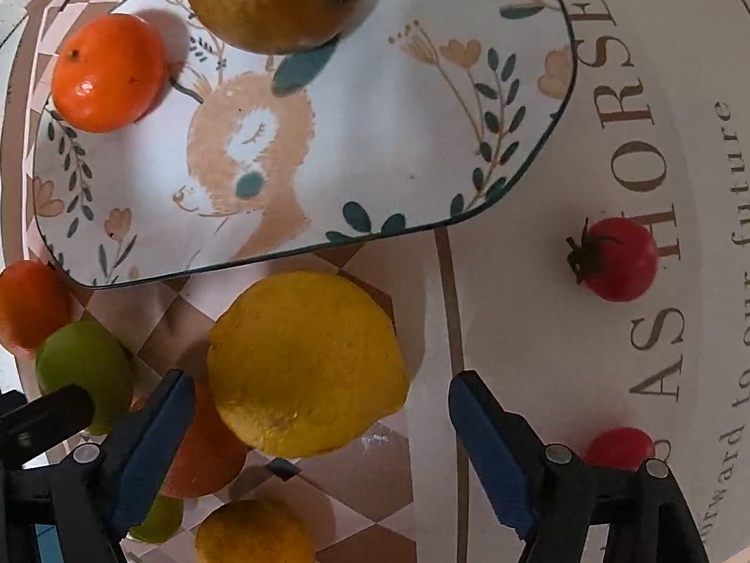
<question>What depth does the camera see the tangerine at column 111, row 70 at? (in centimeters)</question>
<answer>13.0 centimeters</answer>
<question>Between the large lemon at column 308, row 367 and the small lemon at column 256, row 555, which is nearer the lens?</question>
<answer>the large lemon</answer>
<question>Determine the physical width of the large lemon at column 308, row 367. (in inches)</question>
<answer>2.3 inches</answer>
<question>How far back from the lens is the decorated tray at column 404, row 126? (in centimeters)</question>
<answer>12.9 centimeters</answer>
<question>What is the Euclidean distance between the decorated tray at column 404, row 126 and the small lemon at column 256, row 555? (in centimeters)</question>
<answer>17.9 centimeters</answer>
